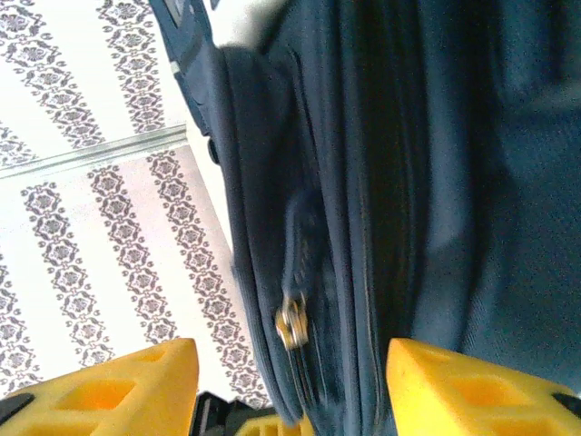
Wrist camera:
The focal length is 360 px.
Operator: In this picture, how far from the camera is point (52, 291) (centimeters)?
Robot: 74.6cm
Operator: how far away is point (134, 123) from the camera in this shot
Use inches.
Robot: 30.1in
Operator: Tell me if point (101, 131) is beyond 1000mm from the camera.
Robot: No
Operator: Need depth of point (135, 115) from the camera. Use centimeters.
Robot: 73.6cm
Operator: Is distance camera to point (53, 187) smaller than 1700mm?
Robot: Yes
